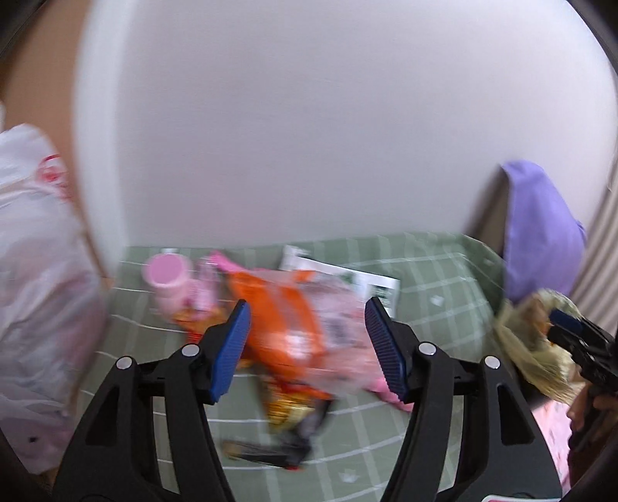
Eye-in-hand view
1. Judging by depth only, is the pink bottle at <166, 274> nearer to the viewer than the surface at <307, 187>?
yep
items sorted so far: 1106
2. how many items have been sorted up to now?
1106 items
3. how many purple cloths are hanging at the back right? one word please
one
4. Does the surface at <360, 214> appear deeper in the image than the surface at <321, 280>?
yep
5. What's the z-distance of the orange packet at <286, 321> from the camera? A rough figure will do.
Somewhere near 0.20 m.
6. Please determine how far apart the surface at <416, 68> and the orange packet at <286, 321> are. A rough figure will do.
About 0.32 m apart.
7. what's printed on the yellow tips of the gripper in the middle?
the tips are blue, not yellow
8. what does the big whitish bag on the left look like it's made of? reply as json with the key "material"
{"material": "plastic"}
